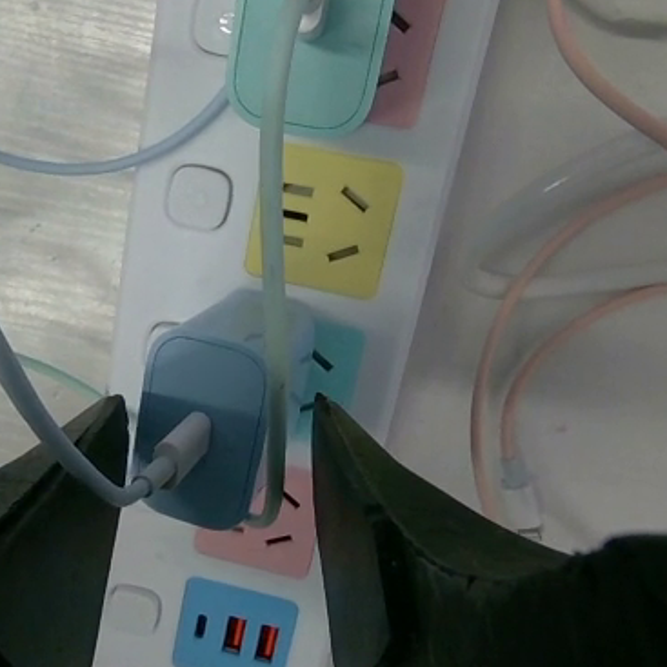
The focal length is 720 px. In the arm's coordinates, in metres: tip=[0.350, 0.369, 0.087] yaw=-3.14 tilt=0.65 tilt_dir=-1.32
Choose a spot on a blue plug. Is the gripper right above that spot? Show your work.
Blue plug: pixel (204, 364)
Where the gripper would land: (216, 417)
Offset right in the picture ≈ -0.001 m
Offset up in the picture ≈ 0.013 m
Picture right, in the arm's axes = (cos(yaw), sin(yaw)) = (cos(-3.14), sin(-3.14)) = (-1.000, -0.002)
Picture up, in the arm's axes = (-sin(yaw), cos(yaw)) = (0.002, -1.000)
Move = offset right × picture right + offset up × picture up = -0.001 × (-1.000, -0.002) + 0.013 × (0.002, -1.000) = (0.001, -0.013) m
Goal = tip + move = (0.350, 0.369) + (0.001, -0.013) = (0.351, 0.356) m
Length of the move = √(0.001² + (-0.013)²) = 0.013 m
Lined up (within 0.02 m)? 0.013 < 0.02, so yes
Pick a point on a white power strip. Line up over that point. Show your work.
White power strip: pixel (193, 209)
Where the gripper would land: (216, 417)
Offset right in the picture ≈ -0.015 m
Offset up in the picture ≈ 0.039 m
Picture right, in the arm's axes = (cos(yaw), sin(yaw)) = (cos(-3.14), sin(-3.14)) = (-1.000, -0.002)
Picture up, in the arm's axes = (-sin(yaw), cos(yaw)) = (0.002, -1.000)
Move = offset right × picture right + offset up × picture up = -0.015 × (-1.000, -0.002) + 0.039 × (0.002, -1.000) = (0.015, -0.039) m
Goal = tip + move = (0.350, 0.369) + (0.015, -0.039) = (0.365, 0.330) m
Length of the move = √(0.015² + (-0.039)²) = 0.042 m
Lined up already (within 0.02 m)? 0.042 ≥ 0.02, so no
